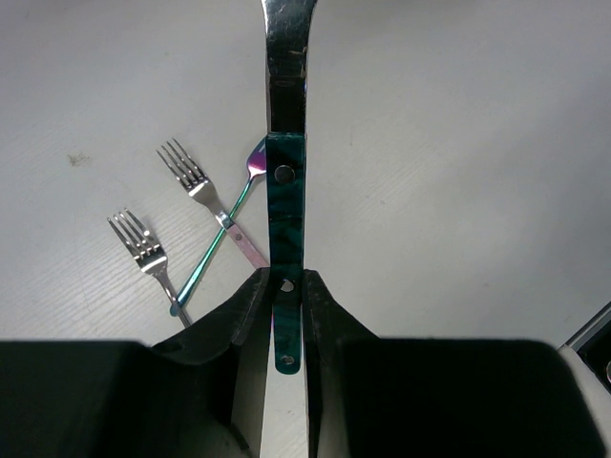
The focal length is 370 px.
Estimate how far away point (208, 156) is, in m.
0.37
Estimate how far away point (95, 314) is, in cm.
34.4
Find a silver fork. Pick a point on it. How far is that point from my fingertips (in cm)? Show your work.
Where the fingertips would meet: at (287, 277), depth ≈ 14.9 cm
Silver fork: at (143, 245), depth ≈ 35.3 cm
Ahead = object depth - fingertip depth = 35.3 - 14.9 = 20.4 cm
Right of the fingertips ≈ -14.5 cm
Down from the fingertips ≈ -0.7 cm
Distance = √(ahead² + right² + down²) = √(20.4² + (-14.5)² + (-0.7)²) = 25.0 cm
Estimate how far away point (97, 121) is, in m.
0.37
